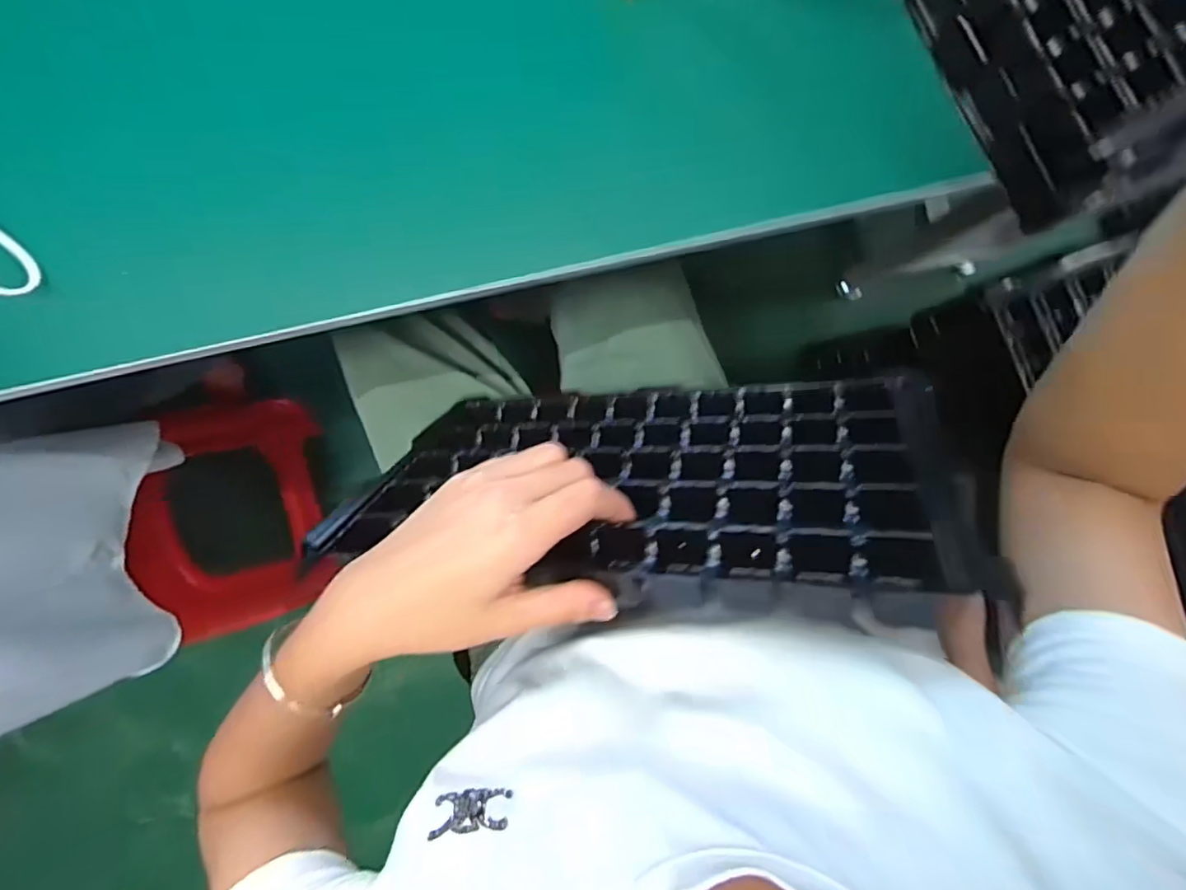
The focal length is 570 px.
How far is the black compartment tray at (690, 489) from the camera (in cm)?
36.8
